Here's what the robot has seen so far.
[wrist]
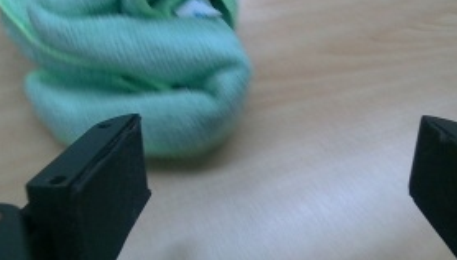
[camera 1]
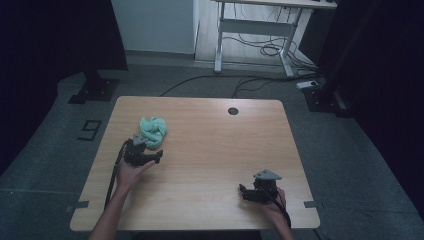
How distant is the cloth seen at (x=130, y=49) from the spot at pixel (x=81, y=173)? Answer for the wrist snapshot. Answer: About 8.3 centimeters
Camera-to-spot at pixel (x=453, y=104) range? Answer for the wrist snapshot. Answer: About 17.3 centimeters
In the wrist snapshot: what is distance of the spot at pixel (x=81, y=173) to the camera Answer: About 7.4 centimeters
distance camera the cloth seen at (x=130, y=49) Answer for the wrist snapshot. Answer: About 14.6 centimeters
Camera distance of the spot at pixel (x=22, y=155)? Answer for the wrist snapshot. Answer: About 16.1 centimeters
